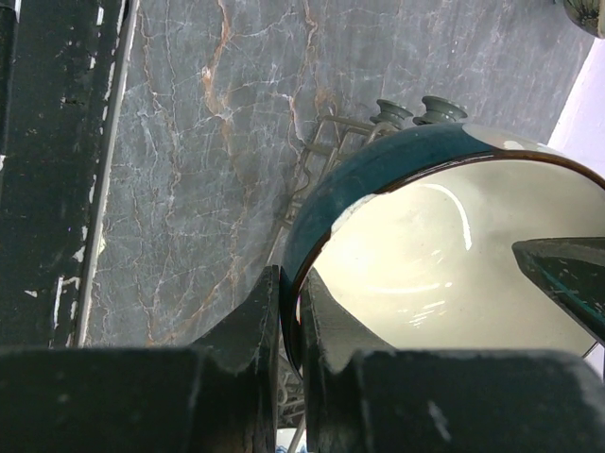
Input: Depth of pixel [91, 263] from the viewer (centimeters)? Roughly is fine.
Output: 22 centimeters.
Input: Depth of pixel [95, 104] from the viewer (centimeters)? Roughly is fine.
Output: 19 centimeters.
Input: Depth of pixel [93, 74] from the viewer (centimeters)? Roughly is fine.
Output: 18 centimeters.
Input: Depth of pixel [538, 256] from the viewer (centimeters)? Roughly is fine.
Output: 14 centimeters.
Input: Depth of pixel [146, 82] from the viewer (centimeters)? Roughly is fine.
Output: 20 centimeters.
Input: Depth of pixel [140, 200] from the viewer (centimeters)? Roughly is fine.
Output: 22 centimeters.
